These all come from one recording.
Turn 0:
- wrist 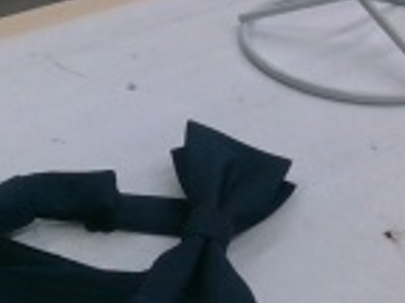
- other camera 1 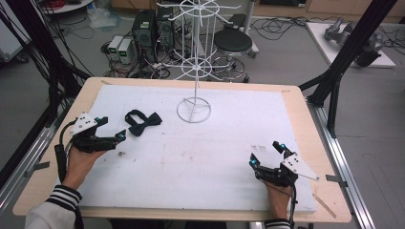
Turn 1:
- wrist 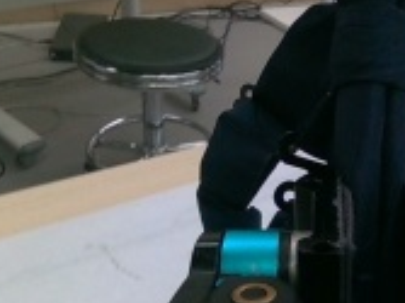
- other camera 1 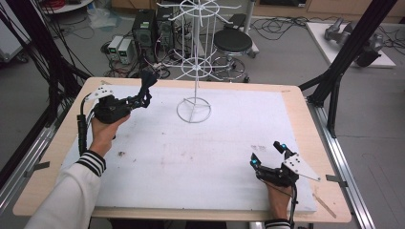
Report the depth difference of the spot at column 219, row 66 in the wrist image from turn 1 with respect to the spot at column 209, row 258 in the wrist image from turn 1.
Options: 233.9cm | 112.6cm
112.6cm

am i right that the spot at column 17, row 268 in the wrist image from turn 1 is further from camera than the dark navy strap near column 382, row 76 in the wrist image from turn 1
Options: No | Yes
Yes

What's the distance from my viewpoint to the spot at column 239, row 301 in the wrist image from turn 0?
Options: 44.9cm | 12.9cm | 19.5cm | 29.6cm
19.5cm

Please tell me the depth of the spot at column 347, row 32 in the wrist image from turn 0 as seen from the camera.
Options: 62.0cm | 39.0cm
39.0cm

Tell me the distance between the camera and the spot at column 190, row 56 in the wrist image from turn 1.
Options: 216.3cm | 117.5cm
117.5cm

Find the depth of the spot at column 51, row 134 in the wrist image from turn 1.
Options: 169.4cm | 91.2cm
169.4cm

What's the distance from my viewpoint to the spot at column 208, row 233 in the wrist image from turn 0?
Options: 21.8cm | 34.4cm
21.8cm

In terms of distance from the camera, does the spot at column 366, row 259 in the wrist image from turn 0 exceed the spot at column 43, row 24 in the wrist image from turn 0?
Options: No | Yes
No

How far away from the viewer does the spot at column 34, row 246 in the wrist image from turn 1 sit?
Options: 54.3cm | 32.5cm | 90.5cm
32.5cm

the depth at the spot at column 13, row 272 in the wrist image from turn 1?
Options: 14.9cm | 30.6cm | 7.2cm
30.6cm

